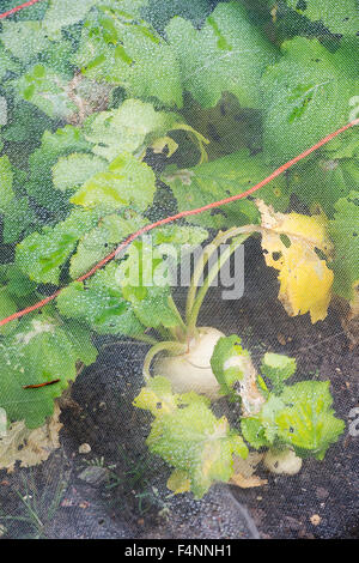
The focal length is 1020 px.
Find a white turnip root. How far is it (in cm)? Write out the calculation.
Pixel: (193, 365)
Opposite edges: (175, 392), (215, 328)
Size in the image = √((215 − 175)² + (392 − 328)²) = 75 px
Actual size ≈ 8.0 cm
Depth = focal length × actual size ÷ size in the image = 1020 × 8.0 ÷ 75 = 108.8 cm
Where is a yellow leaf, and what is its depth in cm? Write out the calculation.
Pixel: (298, 260)
Opposite edges: (262, 201), (317, 320)
Size in the image = √((317 − 262)² + (320 − 201)²) = 131 px
Actual size ≈ 14.0 cm
Depth = focal length × actual size ÷ size in the image = 1020 × 14.0 ÷ 131 = 109.0 cm
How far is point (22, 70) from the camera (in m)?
1.047
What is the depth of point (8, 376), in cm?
106.4
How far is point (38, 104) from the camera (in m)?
1.050
